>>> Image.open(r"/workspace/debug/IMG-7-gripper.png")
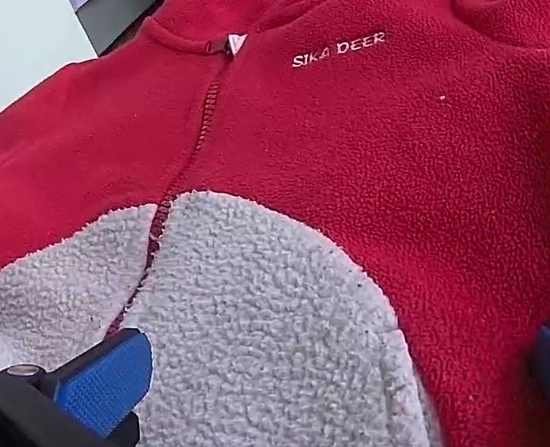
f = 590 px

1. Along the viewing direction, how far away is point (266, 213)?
8.7 inches
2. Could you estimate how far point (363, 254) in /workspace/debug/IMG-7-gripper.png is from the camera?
7.3 inches
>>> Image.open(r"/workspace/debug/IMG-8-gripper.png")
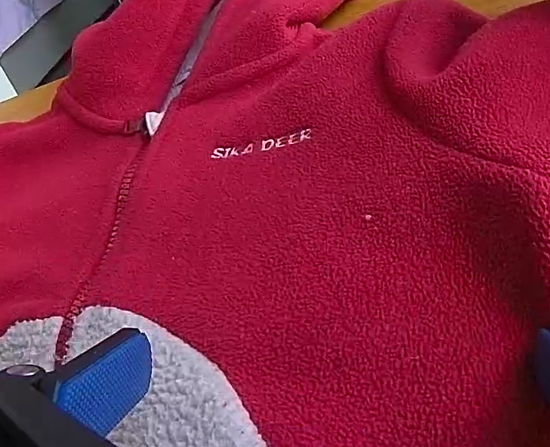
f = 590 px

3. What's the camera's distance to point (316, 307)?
7.2 inches
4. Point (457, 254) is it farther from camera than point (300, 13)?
Nope
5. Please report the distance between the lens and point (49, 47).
80.5 inches
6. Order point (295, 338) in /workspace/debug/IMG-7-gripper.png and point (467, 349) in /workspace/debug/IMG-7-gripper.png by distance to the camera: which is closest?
Point (467, 349) in /workspace/debug/IMG-7-gripper.png
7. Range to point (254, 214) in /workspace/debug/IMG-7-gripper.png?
8.8 inches
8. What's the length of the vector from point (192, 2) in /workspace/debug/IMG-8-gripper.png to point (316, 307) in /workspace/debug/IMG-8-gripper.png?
9.9 inches
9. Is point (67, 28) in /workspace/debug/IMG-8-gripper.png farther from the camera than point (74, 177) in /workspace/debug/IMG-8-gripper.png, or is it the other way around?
Point (67, 28) in /workspace/debug/IMG-8-gripper.png
